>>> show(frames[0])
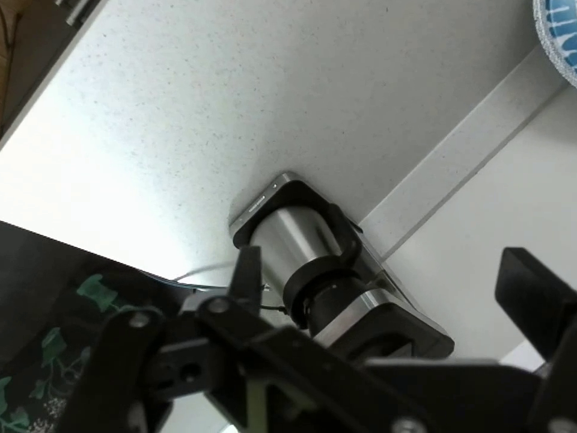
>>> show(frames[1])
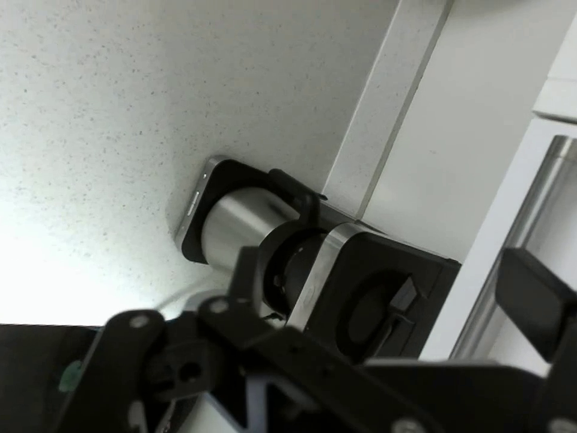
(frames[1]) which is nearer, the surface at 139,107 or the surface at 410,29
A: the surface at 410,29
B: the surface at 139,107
B: the surface at 139,107
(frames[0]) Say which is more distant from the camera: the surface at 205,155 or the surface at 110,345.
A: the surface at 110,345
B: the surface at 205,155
B: the surface at 205,155
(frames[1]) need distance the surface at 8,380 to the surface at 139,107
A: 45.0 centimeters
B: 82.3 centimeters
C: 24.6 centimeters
B: 82.3 centimeters
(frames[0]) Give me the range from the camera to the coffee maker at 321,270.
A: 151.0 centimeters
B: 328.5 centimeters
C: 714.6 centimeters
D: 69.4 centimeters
D: 69.4 centimeters
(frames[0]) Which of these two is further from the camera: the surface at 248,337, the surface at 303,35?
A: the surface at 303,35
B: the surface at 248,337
A: the surface at 303,35
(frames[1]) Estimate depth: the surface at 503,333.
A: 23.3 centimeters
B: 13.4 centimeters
A: 23.3 centimeters
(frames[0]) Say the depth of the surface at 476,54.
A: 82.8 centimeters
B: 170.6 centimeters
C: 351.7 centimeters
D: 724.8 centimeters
A: 82.8 centimeters
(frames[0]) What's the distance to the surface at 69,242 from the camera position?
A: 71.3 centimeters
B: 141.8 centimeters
A: 71.3 centimeters
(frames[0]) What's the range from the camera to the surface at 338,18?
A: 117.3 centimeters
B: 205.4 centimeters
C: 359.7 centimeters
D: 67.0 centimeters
D: 67.0 centimeters
